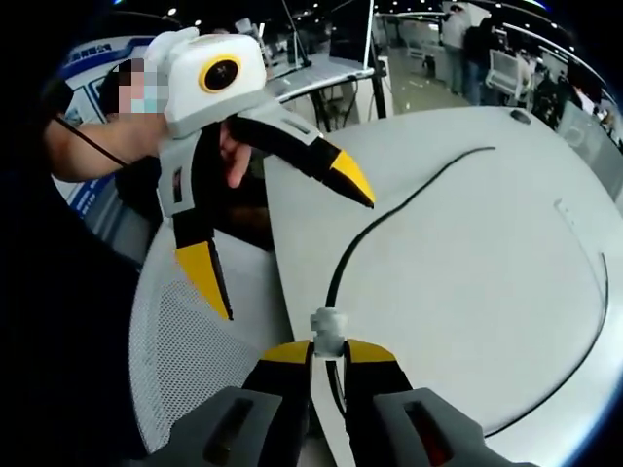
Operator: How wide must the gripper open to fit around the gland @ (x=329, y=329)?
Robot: Best guess: 2cm.
